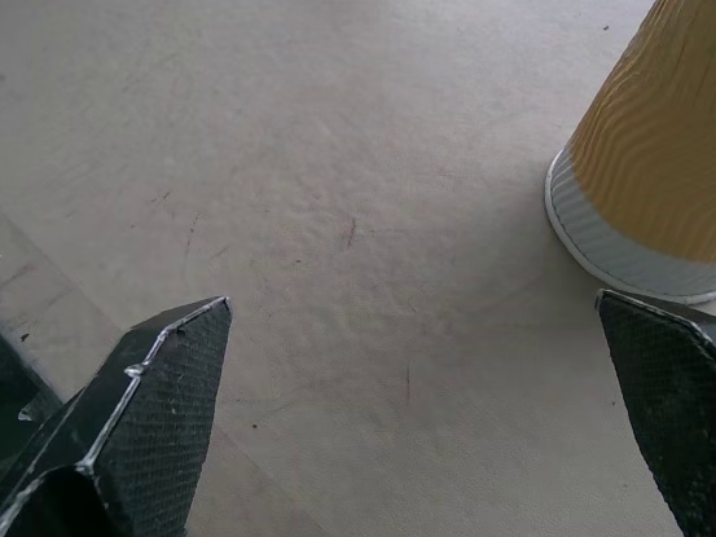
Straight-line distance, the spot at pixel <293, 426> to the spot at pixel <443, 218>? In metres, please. I'd say 0.081 m.
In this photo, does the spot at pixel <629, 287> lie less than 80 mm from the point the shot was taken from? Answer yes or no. no
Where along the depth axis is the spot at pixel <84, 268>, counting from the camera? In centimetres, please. About 15.8 cm.
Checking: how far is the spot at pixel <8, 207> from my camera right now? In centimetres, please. I'd estimate 17.3 cm.
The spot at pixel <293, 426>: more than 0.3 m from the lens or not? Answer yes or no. no
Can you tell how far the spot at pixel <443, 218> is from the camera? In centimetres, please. Somewhere near 16.7 cm.
